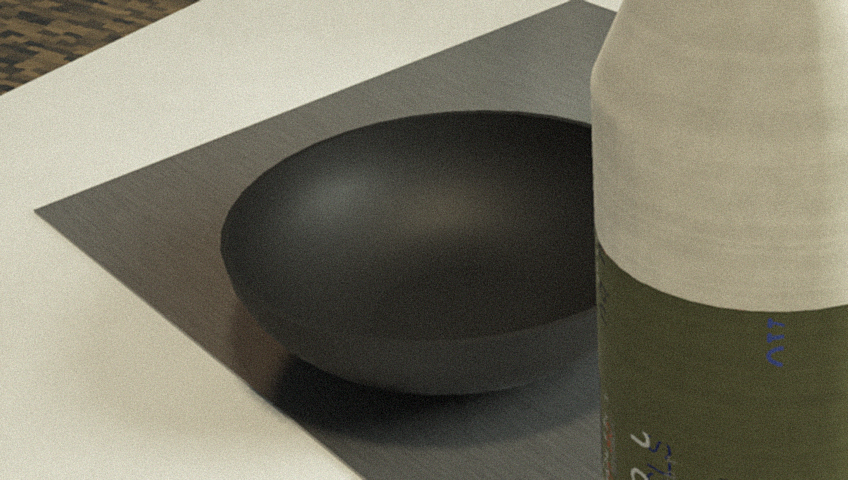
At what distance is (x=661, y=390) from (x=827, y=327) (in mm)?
40

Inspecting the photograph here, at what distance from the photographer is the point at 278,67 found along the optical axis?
0.813 metres

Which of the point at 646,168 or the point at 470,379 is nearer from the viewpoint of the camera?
the point at 646,168

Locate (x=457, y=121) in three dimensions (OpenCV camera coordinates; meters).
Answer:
(0.014, -0.050, 0.626)

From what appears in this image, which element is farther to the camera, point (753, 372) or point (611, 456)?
point (611, 456)

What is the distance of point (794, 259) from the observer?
29.4 centimetres

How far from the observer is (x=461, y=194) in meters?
0.627

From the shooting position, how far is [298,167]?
1.983 ft

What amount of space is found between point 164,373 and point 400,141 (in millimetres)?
143

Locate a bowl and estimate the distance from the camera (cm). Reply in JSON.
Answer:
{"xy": [426, 251], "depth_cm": 61.5}

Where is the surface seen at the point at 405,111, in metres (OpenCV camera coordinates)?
(-0.009, -0.065, 0.747)

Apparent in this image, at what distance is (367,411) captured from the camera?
532 millimetres

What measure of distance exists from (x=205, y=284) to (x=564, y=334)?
193mm

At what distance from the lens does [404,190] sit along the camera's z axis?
2.055 ft

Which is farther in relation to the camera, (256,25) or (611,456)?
(256,25)

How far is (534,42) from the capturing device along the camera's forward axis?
2.654ft

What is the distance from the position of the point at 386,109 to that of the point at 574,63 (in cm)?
10.7

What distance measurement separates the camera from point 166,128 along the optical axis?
75.8 cm
